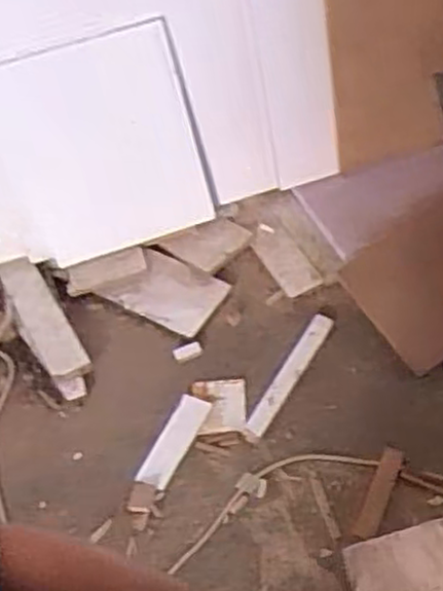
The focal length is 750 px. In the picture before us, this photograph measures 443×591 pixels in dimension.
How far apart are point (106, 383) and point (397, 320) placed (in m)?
0.72

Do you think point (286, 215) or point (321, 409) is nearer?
point (321, 409)

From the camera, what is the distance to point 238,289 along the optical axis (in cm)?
191.9

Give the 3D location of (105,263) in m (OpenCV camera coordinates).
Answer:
(-0.289, -0.069, 2.030)

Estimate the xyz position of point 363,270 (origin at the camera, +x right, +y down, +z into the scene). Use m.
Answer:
(0.356, -0.057, 1.869)

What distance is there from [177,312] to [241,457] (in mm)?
428

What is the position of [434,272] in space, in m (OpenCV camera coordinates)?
(0.539, -0.055, 1.873)

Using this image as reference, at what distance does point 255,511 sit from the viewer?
5.177ft

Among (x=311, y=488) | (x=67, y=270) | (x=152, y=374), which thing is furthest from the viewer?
(x=67, y=270)

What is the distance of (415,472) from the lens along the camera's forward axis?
1.56 m

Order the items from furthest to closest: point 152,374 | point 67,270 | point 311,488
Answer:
point 67,270
point 152,374
point 311,488

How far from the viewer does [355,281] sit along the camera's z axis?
1871 mm

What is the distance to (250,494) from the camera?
1602mm

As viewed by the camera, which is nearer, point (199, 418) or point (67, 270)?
point (199, 418)

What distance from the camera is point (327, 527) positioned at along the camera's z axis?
4.980ft

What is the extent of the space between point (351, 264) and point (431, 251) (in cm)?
22.0

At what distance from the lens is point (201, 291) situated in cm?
193.7

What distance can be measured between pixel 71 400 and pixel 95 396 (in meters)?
0.06

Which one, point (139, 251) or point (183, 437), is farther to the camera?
point (139, 251)

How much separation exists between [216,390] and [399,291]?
52.3 cm

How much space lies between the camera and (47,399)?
1833mm

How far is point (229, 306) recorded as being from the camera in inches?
74.60

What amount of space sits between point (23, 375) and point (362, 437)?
84.6cm
